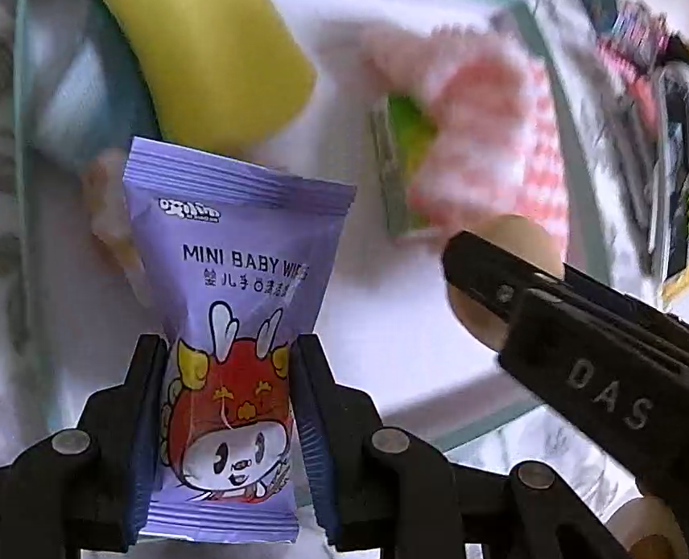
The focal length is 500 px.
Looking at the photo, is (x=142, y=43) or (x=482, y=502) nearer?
(x=482, y=502)

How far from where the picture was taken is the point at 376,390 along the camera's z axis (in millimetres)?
218

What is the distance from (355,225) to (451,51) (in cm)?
8.8

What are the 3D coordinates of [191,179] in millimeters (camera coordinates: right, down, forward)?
(-34, -22, 106)

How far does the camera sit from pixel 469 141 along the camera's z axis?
0.629 ft

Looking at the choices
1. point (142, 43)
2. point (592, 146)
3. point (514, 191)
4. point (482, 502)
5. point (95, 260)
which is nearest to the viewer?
point (482, 502)

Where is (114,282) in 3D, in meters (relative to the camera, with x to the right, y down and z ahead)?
(-0.084, 0.002, 0.169)

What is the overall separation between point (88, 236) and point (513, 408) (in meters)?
0.209

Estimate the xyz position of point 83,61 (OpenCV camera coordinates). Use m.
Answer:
(-0.090, -0.077, 0.144)

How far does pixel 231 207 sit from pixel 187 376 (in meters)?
0.040

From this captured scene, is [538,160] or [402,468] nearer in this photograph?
[402,468]

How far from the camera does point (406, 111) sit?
21.1 cm

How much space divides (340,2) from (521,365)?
0.213 meters

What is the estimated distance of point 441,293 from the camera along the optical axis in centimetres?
24.1

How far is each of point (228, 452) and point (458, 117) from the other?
0.516 feet

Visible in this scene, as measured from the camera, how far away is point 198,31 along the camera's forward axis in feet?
0.433

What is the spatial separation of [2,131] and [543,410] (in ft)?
1.032

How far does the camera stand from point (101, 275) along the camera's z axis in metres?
0.167

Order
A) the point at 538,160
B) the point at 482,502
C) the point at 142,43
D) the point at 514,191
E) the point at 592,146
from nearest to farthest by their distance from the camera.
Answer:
1. the point at 482,502
2. the point at 142,43
3. the point at 514,191
4. the point at 538,160
5. the point at 592,146

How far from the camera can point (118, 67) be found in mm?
151

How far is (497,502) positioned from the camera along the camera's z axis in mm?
78

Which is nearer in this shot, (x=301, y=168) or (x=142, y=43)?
(x=142, y=43)

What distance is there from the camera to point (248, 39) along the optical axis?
14.9cm
